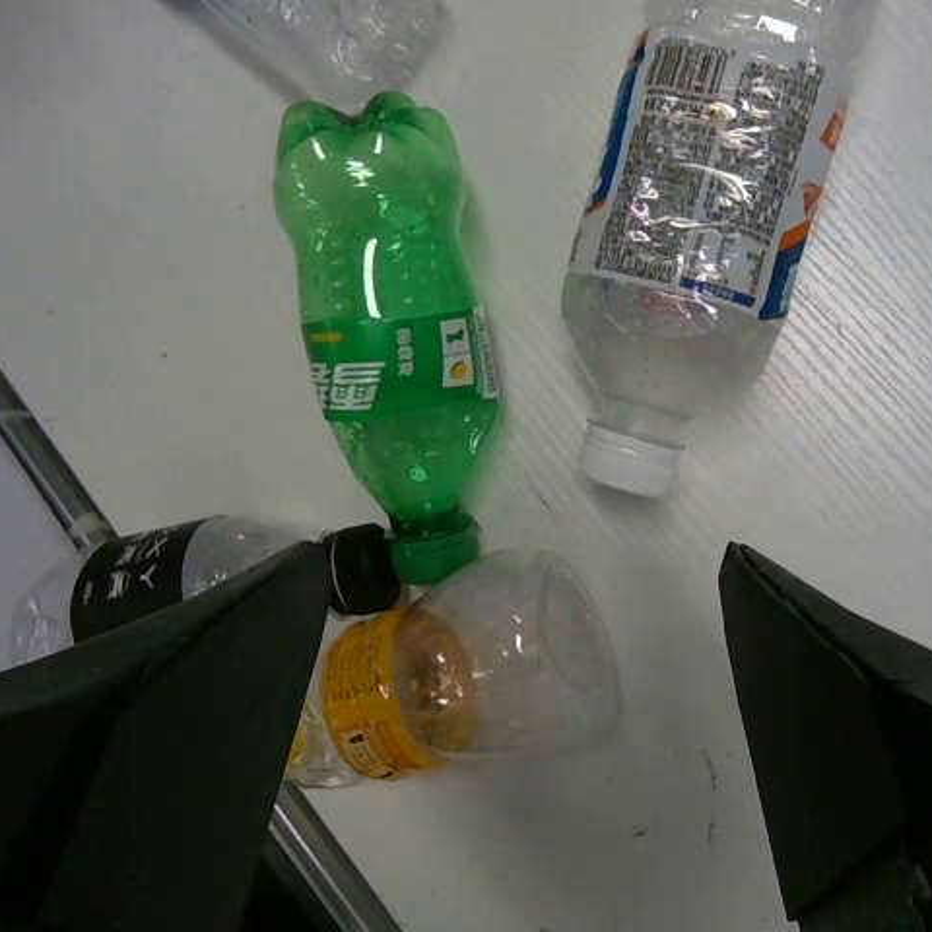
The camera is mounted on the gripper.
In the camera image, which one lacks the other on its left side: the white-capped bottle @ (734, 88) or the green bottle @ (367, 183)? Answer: The green bottle.
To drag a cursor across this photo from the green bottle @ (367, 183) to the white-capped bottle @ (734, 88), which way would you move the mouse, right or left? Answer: Right.
